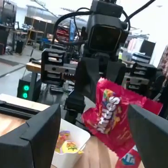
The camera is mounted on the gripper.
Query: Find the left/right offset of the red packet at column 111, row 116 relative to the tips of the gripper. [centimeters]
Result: right: 2.1
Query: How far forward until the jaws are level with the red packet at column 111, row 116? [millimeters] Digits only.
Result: 42
